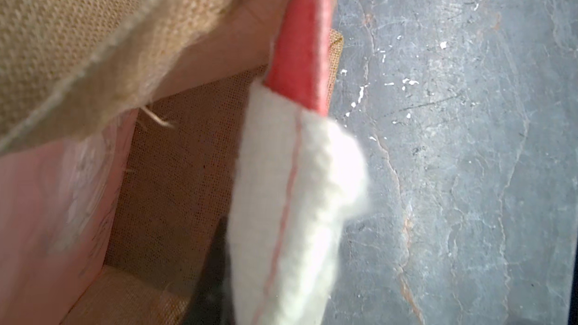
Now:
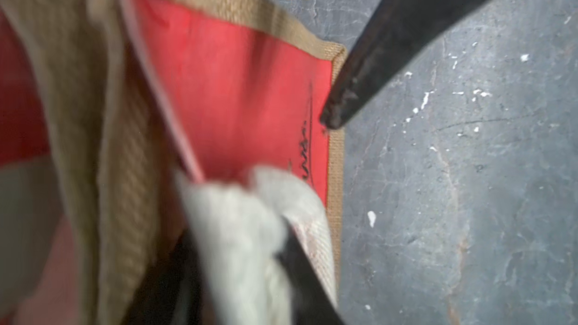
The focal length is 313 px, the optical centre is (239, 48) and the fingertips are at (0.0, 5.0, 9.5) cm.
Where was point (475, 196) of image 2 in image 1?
[414, 177]
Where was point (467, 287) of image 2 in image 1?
[415, 264]
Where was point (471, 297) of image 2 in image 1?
[420, 272]
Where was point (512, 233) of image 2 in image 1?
[450, 207]
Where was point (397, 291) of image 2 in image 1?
[353, 277]
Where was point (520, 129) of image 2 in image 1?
[446, 110]
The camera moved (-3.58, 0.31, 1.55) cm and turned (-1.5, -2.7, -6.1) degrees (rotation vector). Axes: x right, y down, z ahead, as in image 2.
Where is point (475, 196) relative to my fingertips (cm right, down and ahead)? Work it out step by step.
In image 1: (414, 177)
Lens distortion: small
Without the rotation = (414, 177) rotated by (1.5, 2.7, 6.1) degrees = (417, 190)
Parallax in x = 417 − 475 = -58 px
Pixels from centre = 417 − 239 = 178 px
Depth = (focal length × move right − pixels from centre × move ahead) / parallax = (313 × (-3.58) − 178 × 1.55) / (-58) = (-1120.54 − 275.9) / (-58) = -1396.44 / (-58) = 24.1 cm
Right of the camera ≈ 18.2 cm
Down from the camera ≈ 10.7 cm
From the fingertips = (right, down, depth) − fingertips = (18.2, 10.7, 24.1) − (0.0, 5.0, 9.5) = (18.2, 5.7, 14.6) cm
Is that point where the fingertips would close? no
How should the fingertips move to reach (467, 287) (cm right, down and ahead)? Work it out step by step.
In image 1: (415, 264)
Lens distortion: small
Without the rotation = (415, 264) rotated by (1.5, 2.7, 6.1) degrees = (407, 276)
Parallax in x = 407 − 467 = -60 px
Pixels from centre = 407 − 239 = 168 px
Depth = (focal length × move right − pixels from centre × move ahead) / parallax = (313 × (-3.58) − 168 × 1.55) / (-60) = (-1120.54 − 260.4) / (-60) = -1380.94 / (-60) = 23.0 cm
Right of the camera ≈ 16.9 cm
Down from the camera ≈ 16.5 cm
From the fingertips = (right, down, depth) − fingertips = (16.9, 16.5, 23.0) − (0.0, 5.0, 9.5) = (16.9, 11.5, 13.5) cm
Is that point where the fingertips would close? no
